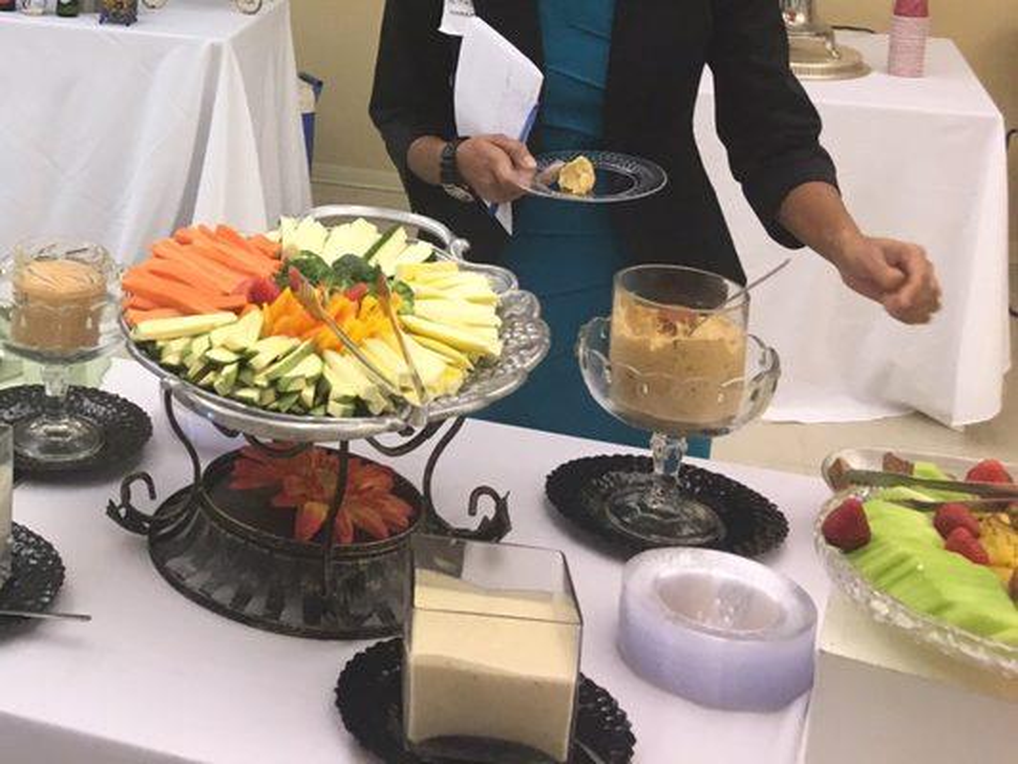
i need the depth for the tiered silver serving stand
(in m) Tell me briefly. -> Maybe 1.66 meters.
What's the depth of the small black plate located at (694, 482) in this frame? (in m) Tell me briefly. -> It's about 1.93 meters away.
Estimate depth: the silver fruit tray located at (468, 400). (in m) Tell me briefly. -> Estimated at 1.58 meters.
Taking 0.7 meters as the threshold, is the spot at (254, 316) beyond it from the camera? Return a boolean. -> true
